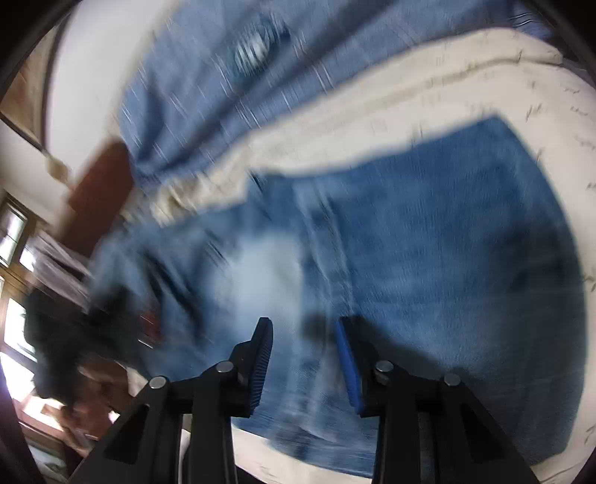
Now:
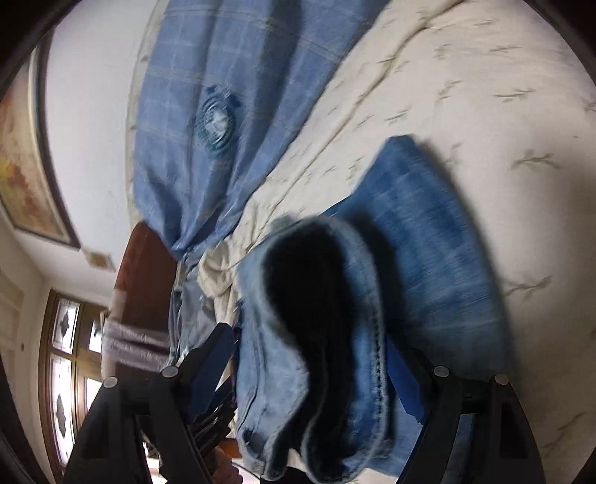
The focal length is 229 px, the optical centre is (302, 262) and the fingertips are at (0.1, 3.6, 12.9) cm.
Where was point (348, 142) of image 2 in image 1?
[409, 109]
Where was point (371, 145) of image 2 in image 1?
[442, 118]
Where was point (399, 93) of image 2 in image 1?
[483, 93]
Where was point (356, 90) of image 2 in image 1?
[428, 74]
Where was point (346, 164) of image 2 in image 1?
[399, 123]
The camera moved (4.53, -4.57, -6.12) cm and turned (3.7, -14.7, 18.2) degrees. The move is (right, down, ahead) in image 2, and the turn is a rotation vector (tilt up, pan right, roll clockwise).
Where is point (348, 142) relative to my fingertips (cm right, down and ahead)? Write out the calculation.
In image 1: (409, 109)
Lens distortion: too large to triangulate
Estimated depth ≈ 21.3 cm
Right of the camera ≈ 4.9 cm
Down from the camera ≈ -12.5 cm
Offset = (right, down, depth) - fingertips = (4.9, -12.5, 21.3) - (0.1, 3.6, 12.9) = (4.8, -16.1, 8.4) cm
Between the fingers? no
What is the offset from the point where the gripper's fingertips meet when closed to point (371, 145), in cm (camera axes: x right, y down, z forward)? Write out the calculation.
In image 1: (442, 118)
Lens distortion: too large to triangulate
Estimated depth ≈ 17.7 cm
Right of the camera ≈ 6.1 cm
Down from the camera ≈ -10.3 cm
Offset = (right, down, depth) - fingertips = (6.1, -10.3, 17.7) - (0.1, 3.6, 12.9) = (6.0, -13.9, 4.8) cm
Between the fingers? no
